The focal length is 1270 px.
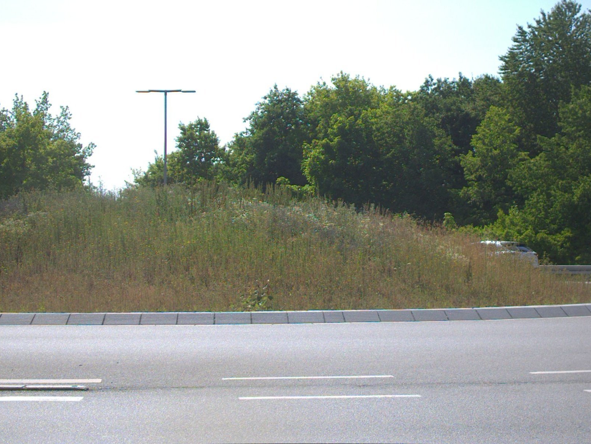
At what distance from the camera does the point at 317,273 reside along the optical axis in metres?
23.9

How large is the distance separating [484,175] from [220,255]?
43959 millimetres

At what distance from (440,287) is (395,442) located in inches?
612

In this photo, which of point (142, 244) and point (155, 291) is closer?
point (155, 291)

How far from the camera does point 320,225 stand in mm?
27014

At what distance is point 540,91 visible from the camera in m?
72.8

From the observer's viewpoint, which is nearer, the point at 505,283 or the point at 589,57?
the point at 505,283

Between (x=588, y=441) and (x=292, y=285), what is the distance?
50.6ft

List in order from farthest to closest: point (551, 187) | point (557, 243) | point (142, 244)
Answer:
1. point (551, 187)
2. point (557, 243)
3. point (142, 244)

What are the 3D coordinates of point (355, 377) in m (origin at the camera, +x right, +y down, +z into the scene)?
(0.56, 1.44, 11.79)

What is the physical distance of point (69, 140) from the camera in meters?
79.0

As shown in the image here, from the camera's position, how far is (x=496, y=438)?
27.9 ft

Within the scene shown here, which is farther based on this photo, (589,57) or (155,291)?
(589,57)

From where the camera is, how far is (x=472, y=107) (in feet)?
238

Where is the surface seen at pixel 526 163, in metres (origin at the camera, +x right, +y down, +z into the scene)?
(12.25, -3.08, 66.91)

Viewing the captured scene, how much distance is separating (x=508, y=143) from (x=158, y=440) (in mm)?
60224

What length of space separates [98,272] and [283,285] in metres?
3.69

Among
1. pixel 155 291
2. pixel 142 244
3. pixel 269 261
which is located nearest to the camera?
pixel 155 291

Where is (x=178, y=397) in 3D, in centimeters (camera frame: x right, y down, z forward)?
(-97, 143, 1043)

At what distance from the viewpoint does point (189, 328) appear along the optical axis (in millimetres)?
17178

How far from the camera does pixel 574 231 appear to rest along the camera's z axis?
172 feet

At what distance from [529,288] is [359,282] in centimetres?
408

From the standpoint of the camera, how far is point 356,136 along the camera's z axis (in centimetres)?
7015
